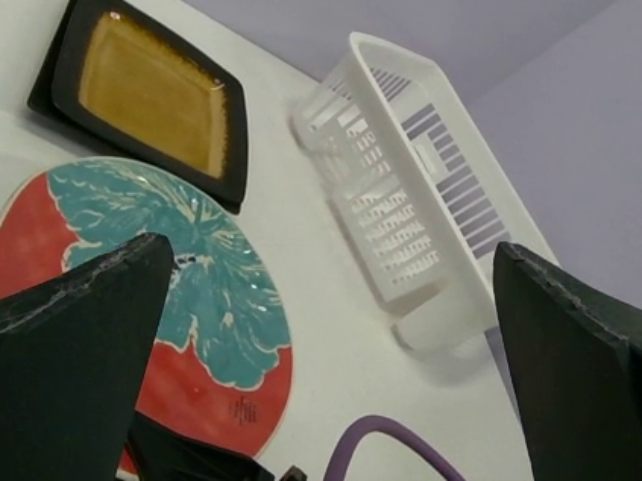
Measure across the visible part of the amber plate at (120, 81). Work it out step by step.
True size ≈ 20.3 cm
Edges: (53, 41), (247, 140)
Apparent size = sqrt((247 - 53)^2 + (140 - 41)^2) = 218 px
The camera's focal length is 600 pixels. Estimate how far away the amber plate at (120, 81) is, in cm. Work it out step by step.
Depth = focal length * true size / apparent size = 600 * 20.3 / 218 = 55.9 cm
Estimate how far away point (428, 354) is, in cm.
74.4
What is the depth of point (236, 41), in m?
0.801
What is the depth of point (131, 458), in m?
0.296
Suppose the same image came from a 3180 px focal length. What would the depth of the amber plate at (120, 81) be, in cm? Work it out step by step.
Depth = focal length * true size / apparent size = 3180 * 20.3 / 218 = 296.1 cm
